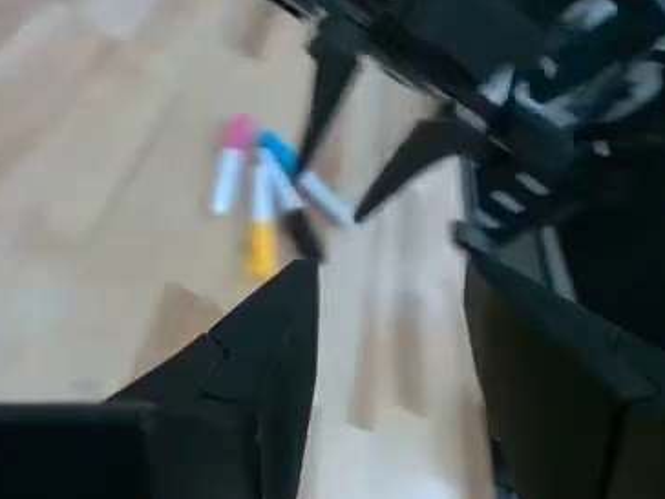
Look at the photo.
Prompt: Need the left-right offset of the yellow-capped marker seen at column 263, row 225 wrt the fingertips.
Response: 5.9 centimeters left

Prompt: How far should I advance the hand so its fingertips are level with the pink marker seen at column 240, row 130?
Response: 29.9 centimeters

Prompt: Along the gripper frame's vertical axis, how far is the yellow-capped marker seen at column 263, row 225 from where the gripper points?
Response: 8.9 centimeters down

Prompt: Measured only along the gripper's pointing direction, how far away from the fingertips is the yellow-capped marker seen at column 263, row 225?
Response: 23.0 centimeters

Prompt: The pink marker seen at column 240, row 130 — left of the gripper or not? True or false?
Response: True

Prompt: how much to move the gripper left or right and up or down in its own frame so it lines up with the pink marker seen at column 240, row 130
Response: 8.2 centimeters left; 4.9 centimeters down

